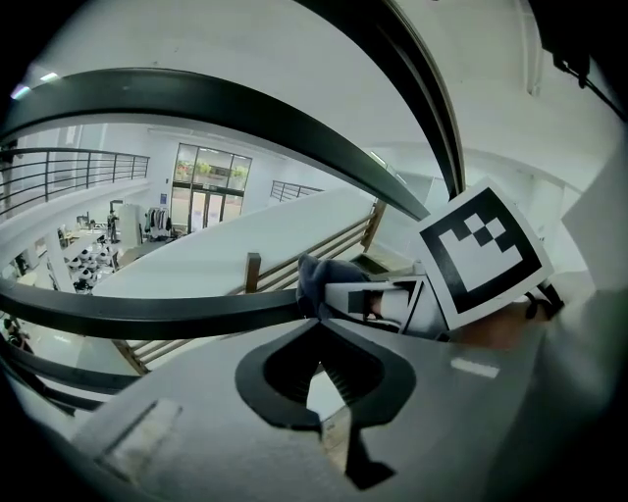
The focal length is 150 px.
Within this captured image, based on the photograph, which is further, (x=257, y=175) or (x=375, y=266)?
(x=257, y=175)

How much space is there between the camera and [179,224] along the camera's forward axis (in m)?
5.414

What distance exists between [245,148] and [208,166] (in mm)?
1841

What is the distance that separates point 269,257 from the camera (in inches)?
69.45

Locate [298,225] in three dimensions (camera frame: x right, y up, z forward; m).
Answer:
(-0.232, 0.263, 1.822)

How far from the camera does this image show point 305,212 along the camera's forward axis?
1.794 meters

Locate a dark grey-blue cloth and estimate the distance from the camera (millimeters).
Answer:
[317,276], 179 millimeters

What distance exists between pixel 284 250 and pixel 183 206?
6.867 metres

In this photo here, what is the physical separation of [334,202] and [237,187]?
21.036 feet

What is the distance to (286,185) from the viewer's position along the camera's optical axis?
5.759 metres

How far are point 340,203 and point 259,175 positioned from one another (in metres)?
6.189

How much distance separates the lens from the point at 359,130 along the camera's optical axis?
2618mm

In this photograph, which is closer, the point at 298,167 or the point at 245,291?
the point at 245,291

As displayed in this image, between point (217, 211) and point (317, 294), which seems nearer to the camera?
point (317, 294)

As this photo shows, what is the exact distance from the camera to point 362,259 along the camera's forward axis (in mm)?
2558

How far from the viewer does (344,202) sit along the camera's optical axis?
206.9cm

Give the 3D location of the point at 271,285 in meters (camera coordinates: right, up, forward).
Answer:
(-0.612, -0.514, 1.892)

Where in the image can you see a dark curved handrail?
(147, 317)

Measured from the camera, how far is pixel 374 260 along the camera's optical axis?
2.406 metres
